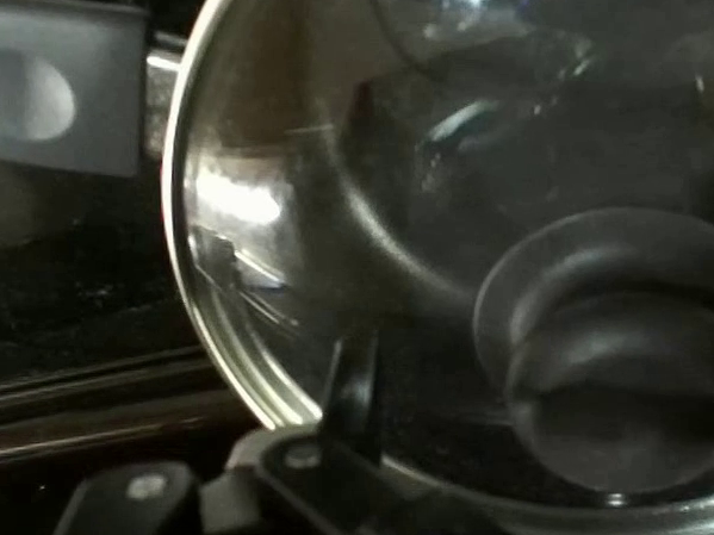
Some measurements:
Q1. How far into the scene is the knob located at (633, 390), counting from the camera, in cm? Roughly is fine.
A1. Roughly 15 centimeters.

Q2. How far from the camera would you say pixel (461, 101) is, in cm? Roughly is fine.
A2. Roughly 19 centimeters.

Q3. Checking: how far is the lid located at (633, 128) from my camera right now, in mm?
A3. Roughly 181 millimeters.

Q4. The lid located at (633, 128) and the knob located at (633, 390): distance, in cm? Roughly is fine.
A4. Roughly 6 centimeters.

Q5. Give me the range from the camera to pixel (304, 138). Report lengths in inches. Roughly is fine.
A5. Roughly 7 inches.

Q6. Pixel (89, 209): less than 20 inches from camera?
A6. Yes.

